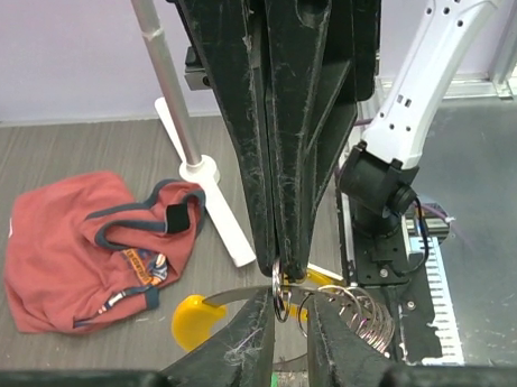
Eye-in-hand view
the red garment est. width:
26 centimetres
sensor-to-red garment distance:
59 centimetres
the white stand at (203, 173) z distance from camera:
66 centimetres
